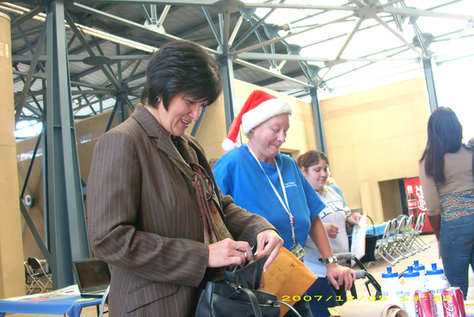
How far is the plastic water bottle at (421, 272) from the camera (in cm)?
151.2
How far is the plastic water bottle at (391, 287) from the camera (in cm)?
145.7
